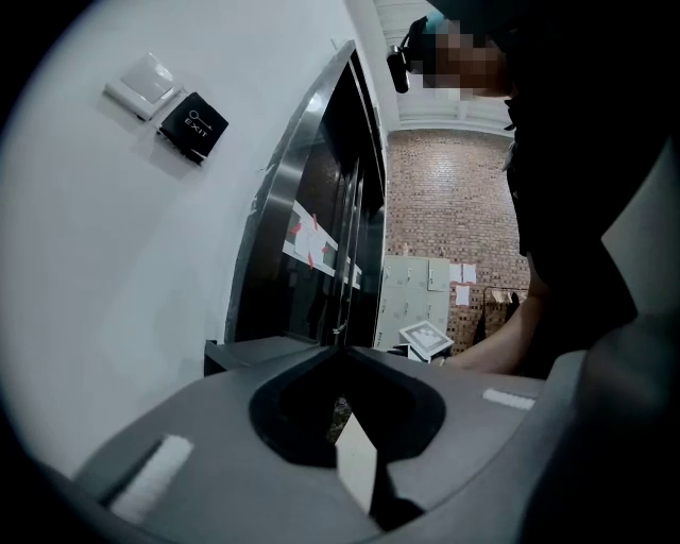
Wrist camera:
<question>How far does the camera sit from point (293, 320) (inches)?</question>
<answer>25.3</answer>
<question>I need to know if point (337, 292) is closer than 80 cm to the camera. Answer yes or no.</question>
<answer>No.</answer>
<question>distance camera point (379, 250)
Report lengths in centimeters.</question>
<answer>194.3</answer>
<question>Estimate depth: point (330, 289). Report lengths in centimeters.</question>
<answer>95.6</answer>
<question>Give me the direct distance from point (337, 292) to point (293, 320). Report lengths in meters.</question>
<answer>0.396</answer>
